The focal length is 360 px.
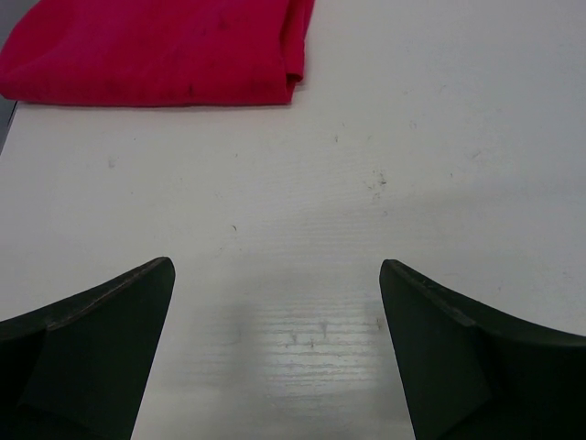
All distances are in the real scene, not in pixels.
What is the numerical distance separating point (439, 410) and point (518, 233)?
0.139 m

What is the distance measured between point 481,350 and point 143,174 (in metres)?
0.235

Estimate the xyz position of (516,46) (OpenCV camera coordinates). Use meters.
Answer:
(0.160, -0.126, 0.248)

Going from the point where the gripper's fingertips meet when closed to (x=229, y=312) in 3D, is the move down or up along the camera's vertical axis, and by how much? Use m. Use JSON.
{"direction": "down", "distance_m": 0.031}

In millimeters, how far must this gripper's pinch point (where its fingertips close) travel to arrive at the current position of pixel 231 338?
68

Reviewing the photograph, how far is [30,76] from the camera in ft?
0.881

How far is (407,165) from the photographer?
22.2 cm

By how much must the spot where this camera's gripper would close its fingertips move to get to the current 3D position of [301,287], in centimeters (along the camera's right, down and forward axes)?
(1.2, 1.7, 5.1)

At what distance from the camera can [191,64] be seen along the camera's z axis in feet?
0.814

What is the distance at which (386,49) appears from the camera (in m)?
0.265

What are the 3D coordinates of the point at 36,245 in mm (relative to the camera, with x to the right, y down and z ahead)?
(-172, 13, 240)

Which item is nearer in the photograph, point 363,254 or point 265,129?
point 363,254

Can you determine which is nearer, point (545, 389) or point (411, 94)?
point (545, 389)

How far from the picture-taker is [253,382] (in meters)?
0.183

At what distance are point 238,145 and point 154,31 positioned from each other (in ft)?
0.384

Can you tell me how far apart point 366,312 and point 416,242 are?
0.160ft

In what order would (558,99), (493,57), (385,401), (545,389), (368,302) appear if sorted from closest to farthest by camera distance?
(545,389)
(385,401)
(368,302)
(558,99)
(493,57)

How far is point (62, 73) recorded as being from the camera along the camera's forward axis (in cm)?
26.4

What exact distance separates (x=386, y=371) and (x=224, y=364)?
0.083 meters

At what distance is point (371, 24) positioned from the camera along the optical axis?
10.98 inches

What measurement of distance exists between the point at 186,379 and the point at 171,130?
0.565 feet

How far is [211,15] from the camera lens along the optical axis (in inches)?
10.33

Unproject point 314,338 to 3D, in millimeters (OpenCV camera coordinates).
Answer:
(13, 59, 187)

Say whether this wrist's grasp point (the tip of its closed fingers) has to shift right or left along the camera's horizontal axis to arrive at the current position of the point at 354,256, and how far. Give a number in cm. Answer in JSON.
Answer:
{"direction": "right", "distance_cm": 4.3}

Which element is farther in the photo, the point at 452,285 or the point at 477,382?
the point at 452,285

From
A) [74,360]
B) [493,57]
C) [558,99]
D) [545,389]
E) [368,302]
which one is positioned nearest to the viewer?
[545,389]

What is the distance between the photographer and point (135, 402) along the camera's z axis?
0.376 ft
